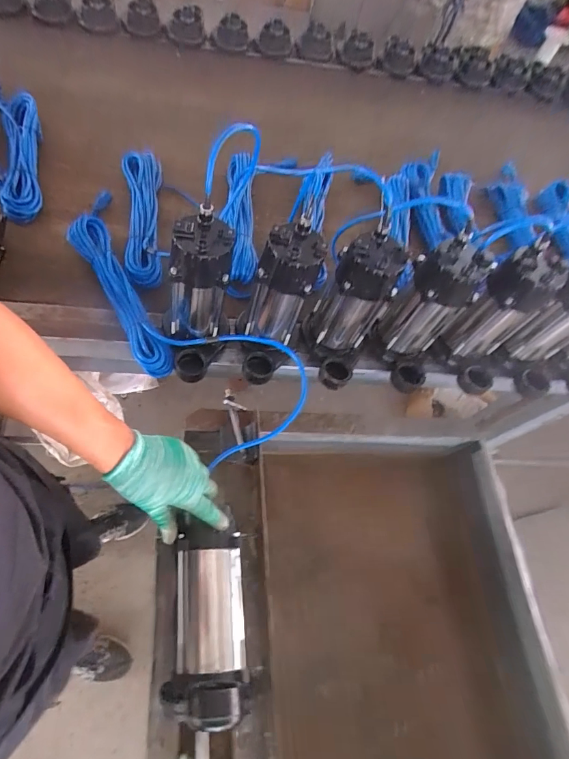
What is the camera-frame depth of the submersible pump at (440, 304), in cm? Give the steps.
Edge pixels: (474, 245), (390, 379)
Real span parallel to the image plane ≈ 26.6 cm
Span in the image = √((474 − 390)² + (379 − 245)²) = 158 px
Focal length ≈ 410 px
Distance = focal length × real span / span in the image = 410 × 26.6 / 158 = 69.0 cm
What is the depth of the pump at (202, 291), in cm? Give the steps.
Edge pixels: (208, 199), (189, 383)
Real span parallel to the image plane ≈ 29.7 cm
Span in the image = √((208 − 189)² + (383 − 199)²) = 185 px
Distance = focal length × real span / span in the image = 410 × 29.7 / 185 = 65.8 cm
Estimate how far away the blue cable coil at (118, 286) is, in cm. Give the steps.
Edge pixels: (96, 198), (166, 377)
Real span parallel to the image plane ≈ 35.8 cm
Span in the image = √((166 − 96)² + (377 − 198)²) = 192 px
Distance = focal length × real span / span in the image = 410 × 35.8 / 192 = 76.4 cm
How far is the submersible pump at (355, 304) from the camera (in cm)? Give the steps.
Edge pixels: (394, 238), (320, 382)
Real span parallel to the image plane ≈ 27.1 cm
Span in the image = √((394 − 320)² + (382 − 238)²) = 162 px
Distance = focal length × real span / span in the image = 410 × 27.1 / 162 = 68.6 cm
